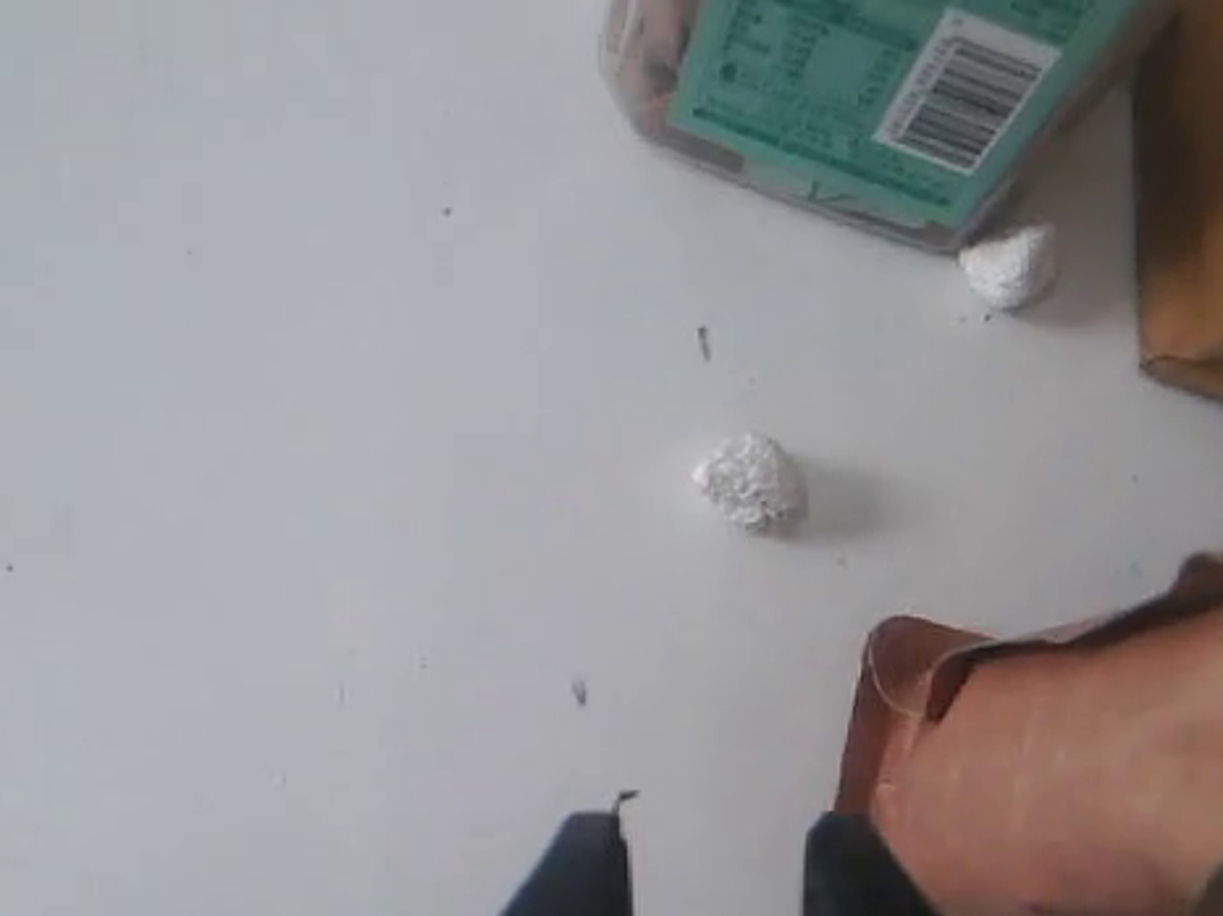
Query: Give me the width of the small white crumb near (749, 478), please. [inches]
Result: About 0.8in
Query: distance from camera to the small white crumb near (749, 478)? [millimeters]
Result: About 241mm
